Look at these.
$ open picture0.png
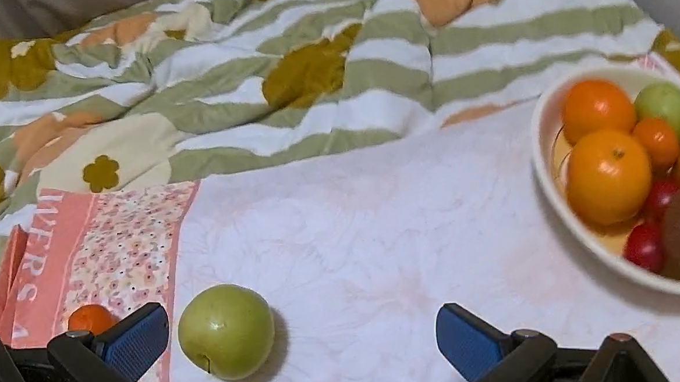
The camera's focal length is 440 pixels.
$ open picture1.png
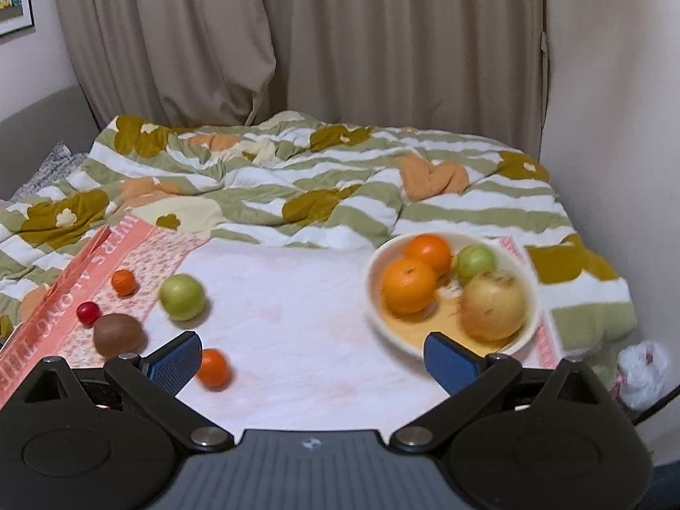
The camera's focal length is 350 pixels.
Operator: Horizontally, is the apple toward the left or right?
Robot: Left
